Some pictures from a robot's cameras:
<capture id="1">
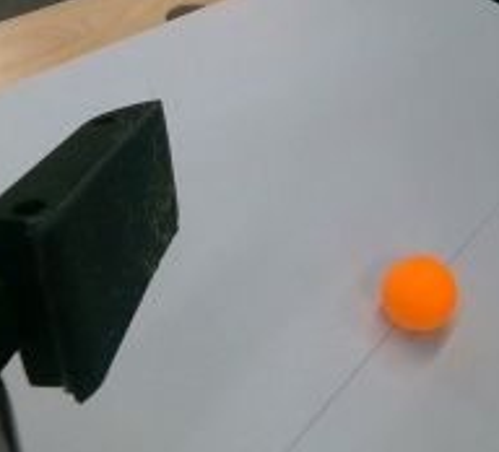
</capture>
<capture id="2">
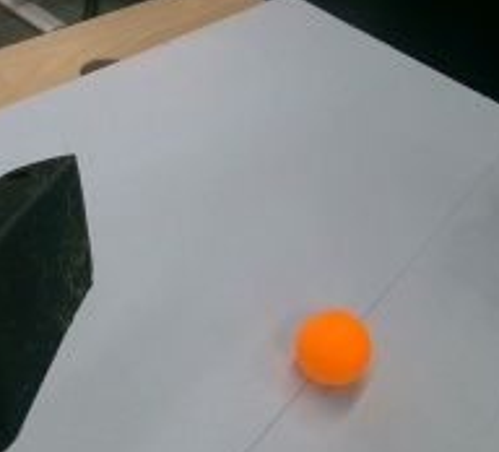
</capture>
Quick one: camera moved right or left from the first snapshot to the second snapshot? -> right
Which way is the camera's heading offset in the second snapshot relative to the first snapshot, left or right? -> right
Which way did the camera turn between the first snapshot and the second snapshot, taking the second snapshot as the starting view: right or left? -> left
